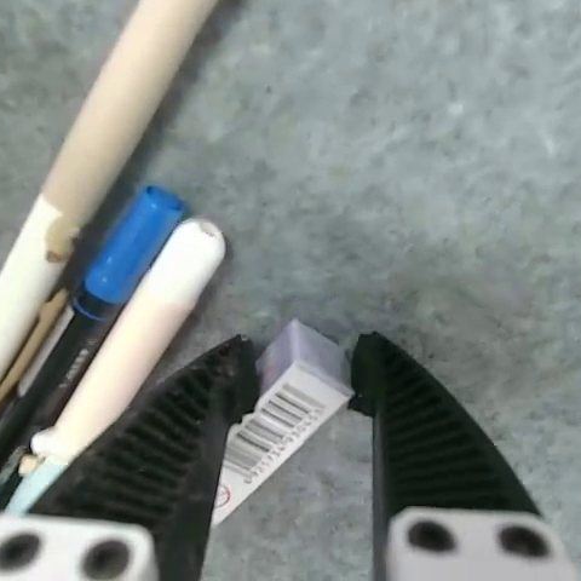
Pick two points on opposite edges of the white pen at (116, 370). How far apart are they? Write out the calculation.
Actual size ~ 1.2 cm
Edge pixels: (96, 357), (139, 386)
Size in the image = sqrt((139 - 96)**2 + (386 - 357)**2) = 52 px
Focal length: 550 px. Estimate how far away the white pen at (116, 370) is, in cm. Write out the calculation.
Distance = focal length * actual size / size in the image = 550 * 1.2 / 52 = 12.7 cm
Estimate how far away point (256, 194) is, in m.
0.113
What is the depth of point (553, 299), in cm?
12.0
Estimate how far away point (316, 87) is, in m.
0.104
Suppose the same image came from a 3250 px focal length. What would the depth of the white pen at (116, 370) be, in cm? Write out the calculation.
Distance = focal length * actual size / size in the image = 3250 * 1.2 / 52 = 75.0 cm
